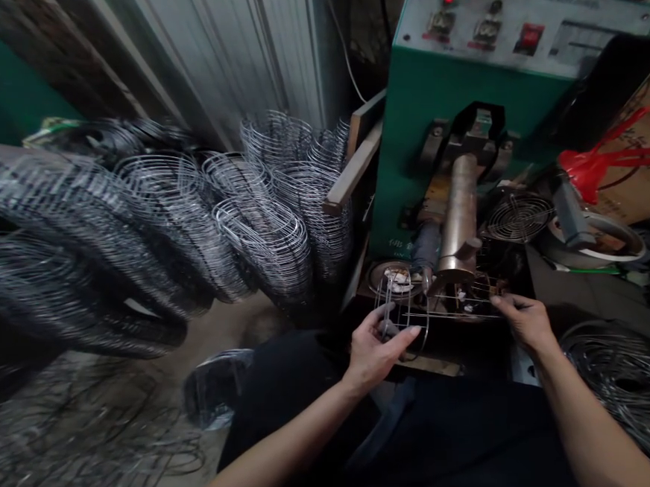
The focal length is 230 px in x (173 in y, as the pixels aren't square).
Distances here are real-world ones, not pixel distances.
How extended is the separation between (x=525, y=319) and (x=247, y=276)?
3.092 ft

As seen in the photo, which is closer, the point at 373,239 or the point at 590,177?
the point at 590,177

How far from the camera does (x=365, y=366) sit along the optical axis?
0.28 metres

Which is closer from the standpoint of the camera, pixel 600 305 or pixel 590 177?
pixel 590 177

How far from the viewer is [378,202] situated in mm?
651

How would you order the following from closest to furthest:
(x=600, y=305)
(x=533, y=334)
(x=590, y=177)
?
(x=533, y=334)
(x=590, y=177)
(x=600, y=305)

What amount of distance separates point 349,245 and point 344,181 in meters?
0.40

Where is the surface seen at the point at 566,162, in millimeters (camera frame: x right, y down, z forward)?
(504, -232, 386)

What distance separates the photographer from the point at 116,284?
33.25 inches

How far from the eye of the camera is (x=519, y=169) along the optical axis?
40.3 cm

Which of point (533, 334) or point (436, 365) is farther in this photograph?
point (436, 365)

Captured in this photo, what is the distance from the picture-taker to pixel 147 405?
0.90m

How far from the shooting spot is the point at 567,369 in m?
0.23

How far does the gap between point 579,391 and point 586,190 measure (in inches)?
19.89

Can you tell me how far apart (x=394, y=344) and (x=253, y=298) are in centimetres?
95.9

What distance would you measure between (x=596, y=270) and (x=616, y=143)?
1.849ft

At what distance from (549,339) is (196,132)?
5.909 feet

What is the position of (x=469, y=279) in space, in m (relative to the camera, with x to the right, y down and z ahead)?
(0.145, 0.048, 0.206)

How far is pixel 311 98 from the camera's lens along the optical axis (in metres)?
1.07

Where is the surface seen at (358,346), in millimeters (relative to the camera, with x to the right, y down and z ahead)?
(44, 181, 302)

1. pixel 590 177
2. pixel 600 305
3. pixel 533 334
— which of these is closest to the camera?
pixel 533 334

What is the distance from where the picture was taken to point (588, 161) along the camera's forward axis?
372 mm

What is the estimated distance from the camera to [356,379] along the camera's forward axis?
28.1 centimetres
